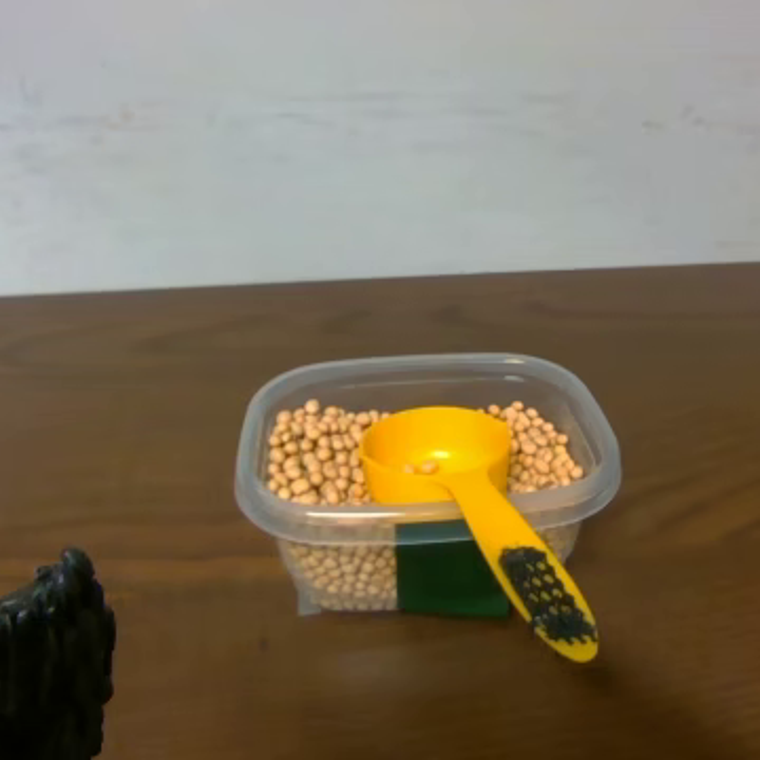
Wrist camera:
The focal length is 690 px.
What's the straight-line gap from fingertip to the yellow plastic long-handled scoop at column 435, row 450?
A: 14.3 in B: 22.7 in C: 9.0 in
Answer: C
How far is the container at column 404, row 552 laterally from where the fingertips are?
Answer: left by 0.5 in
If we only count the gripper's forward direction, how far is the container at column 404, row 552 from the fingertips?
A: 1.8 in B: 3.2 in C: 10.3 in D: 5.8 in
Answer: D
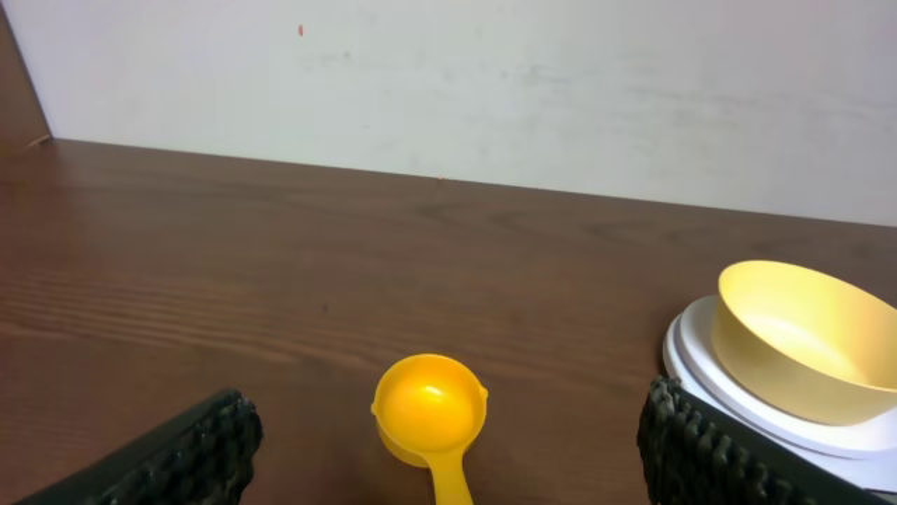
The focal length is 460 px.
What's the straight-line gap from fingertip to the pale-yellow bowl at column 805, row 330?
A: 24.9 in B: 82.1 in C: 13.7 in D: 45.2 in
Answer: C
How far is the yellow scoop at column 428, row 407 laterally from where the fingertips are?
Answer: left by 0.6 in
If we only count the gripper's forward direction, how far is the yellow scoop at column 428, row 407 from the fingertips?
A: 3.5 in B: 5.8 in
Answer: B
